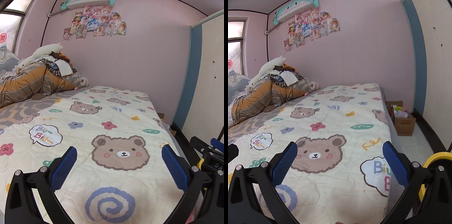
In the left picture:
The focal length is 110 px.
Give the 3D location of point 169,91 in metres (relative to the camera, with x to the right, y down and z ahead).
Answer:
(1.002, -0.375, 1.644)

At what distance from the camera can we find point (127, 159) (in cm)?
34.6

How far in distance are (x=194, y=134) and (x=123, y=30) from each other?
1948 mm

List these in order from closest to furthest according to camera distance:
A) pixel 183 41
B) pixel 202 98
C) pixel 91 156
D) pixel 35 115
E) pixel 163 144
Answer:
pixel 91 156
pixel 163 144
pixel 35 115
pixel 202 98
pixel 183 41

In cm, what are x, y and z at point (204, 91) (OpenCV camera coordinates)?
(117.5, -28.5, 95.4)

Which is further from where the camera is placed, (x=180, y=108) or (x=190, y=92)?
(x=180, y=108)

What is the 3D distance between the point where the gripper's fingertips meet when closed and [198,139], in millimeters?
140

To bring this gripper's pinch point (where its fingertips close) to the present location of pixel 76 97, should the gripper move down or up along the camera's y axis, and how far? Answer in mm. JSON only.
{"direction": "up", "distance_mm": 192}

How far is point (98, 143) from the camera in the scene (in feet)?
1.355

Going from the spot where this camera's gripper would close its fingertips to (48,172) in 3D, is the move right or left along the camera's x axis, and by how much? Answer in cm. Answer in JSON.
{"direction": "left", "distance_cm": 6.1}

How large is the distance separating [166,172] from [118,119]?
42.2 cm

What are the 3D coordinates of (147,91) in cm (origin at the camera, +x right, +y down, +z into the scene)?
(59.7, -35.5, 172.7)

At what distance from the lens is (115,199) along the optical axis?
193 mm

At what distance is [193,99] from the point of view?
121.7 cm

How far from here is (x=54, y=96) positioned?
3.503 feet

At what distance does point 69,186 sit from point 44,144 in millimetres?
209

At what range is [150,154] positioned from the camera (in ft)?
1.219

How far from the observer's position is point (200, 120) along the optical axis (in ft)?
3.262

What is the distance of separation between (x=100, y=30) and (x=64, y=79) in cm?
111.5

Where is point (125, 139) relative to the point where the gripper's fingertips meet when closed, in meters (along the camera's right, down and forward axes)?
(0.050, 0.078, 0.324)

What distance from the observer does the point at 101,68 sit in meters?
1.715

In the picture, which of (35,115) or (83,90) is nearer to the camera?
(35,115)

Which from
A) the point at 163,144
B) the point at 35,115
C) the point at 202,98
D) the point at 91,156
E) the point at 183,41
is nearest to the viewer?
the point at 91,156

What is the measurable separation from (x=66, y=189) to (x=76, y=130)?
29.9 centimetres

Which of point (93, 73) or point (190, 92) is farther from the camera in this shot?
point (93, 73)

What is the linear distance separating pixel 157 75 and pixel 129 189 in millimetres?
1756

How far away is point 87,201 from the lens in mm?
175
